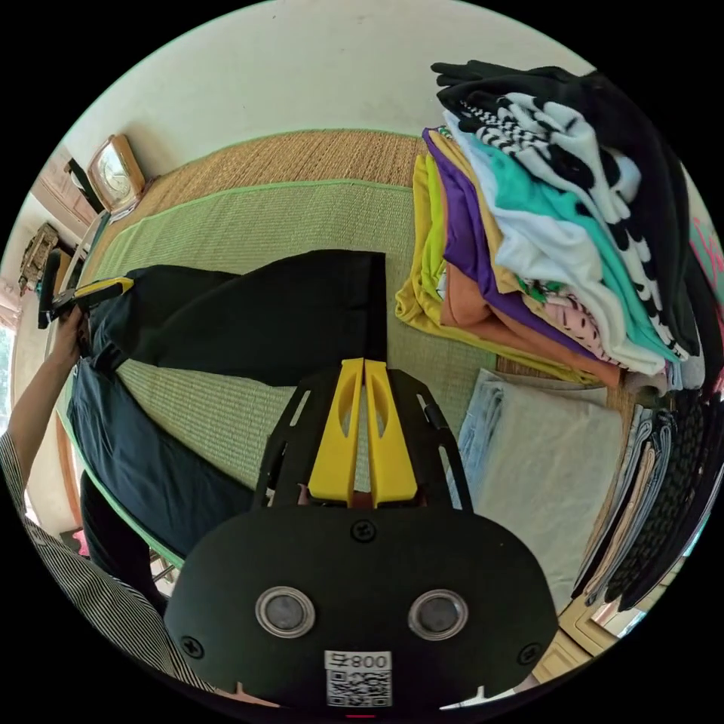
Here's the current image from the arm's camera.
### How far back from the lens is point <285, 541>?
40 mm

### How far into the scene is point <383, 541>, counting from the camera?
42 mm

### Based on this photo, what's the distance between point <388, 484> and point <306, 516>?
28 mm

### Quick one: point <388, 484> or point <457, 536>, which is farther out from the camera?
Point <388, 484>

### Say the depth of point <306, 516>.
46 mm

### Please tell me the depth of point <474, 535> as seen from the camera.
41 mm

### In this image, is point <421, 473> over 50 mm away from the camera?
Yes

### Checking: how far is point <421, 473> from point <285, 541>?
46 mm

